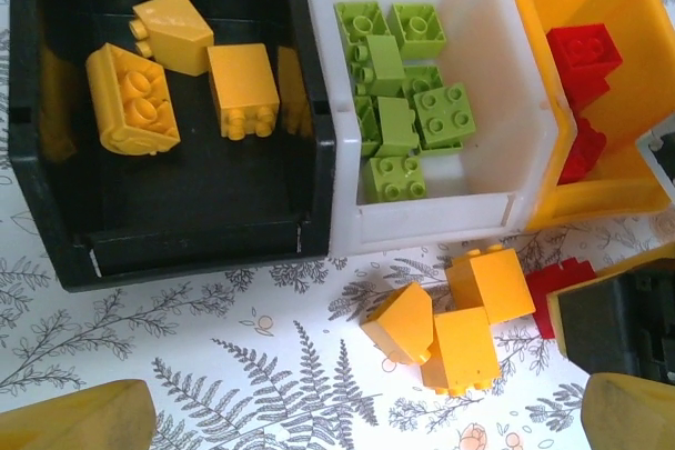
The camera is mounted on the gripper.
Splitting the photo down the middle, which half would be safe to throw away if the black plastic bin near (215, 203) is needed, right or left?
A) left B) right
-> B
To look directly at the small olive-green plastic block near (445, 120), should a person facing the camera head-on turn right or left?
A) left B) right
-> A
To slide the black plastic bin near (215, 203) toward the centre of the photo, which side of it should you push on, right or left?
A) right B) left
-> B
If the photo is trimmed a little at a time from the bottom, which of the green block near (415, 26) or the small olive-green plastic block near (445, 120) gets cut off first?
A) the small olive-green plastic block B) the green block
-> A
